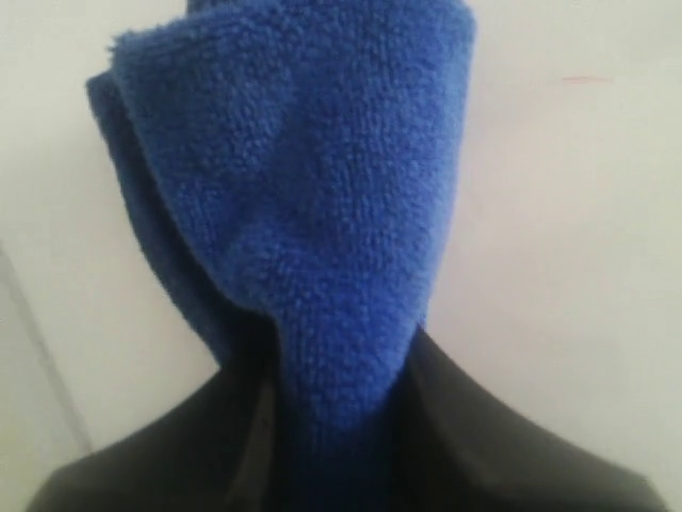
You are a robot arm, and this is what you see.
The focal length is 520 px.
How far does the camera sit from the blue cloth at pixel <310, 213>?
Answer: 8.8 cm
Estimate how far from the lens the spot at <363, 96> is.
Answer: 8.6 cm
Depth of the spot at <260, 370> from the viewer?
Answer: 9.1 cm
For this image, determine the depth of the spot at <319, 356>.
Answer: 8.8 cm
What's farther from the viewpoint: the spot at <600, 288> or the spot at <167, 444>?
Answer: the spot at <600, 288>
